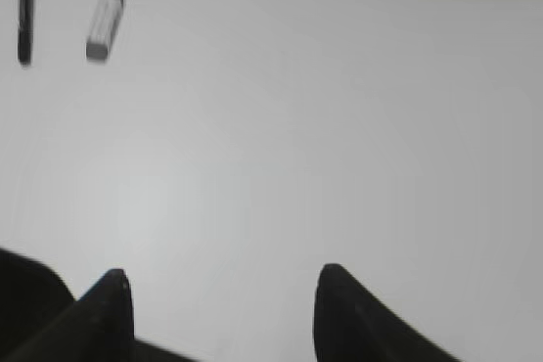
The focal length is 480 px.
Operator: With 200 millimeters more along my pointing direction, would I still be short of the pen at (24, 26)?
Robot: yes
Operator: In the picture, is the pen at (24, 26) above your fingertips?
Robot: yes
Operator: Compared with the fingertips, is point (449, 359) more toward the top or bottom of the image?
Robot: bottom
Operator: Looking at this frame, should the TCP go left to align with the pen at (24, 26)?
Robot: yes
